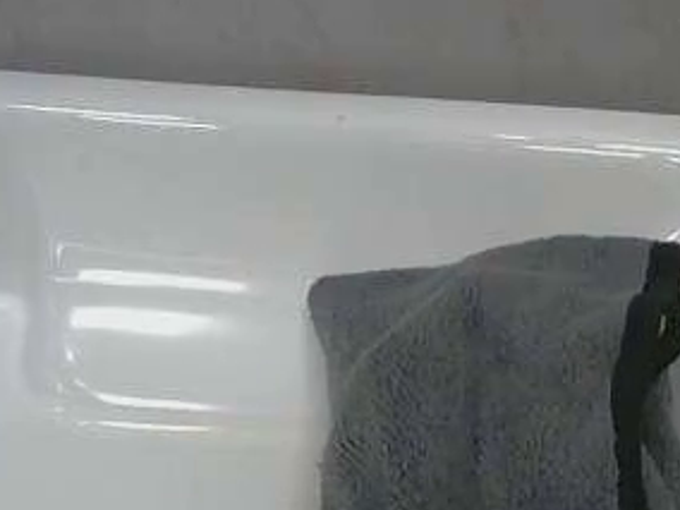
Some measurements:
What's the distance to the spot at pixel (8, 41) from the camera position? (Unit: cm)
I'd estimate 31.1 centimeters.
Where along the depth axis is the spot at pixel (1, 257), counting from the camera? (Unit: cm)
It's roughly 31.2 centimeters from the lens.
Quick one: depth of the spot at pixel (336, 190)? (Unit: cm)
The spot at pixel (336, 190) sits about 28.8 centimeters away.
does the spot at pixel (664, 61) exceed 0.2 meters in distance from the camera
yes
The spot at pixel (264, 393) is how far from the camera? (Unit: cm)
Depth: 27.7 centimeters.
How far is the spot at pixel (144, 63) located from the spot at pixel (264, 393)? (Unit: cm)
About 11.2 centimeters.
